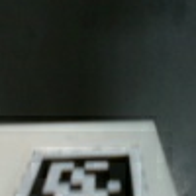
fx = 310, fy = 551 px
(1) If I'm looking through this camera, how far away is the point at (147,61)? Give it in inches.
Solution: 5.2 in
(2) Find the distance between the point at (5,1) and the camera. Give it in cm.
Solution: 13.2 cm
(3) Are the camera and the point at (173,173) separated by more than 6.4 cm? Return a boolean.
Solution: true
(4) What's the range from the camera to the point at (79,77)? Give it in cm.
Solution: 13.5 cm
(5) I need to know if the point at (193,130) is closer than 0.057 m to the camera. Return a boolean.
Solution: false
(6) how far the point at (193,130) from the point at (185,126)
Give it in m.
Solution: 0.004 m
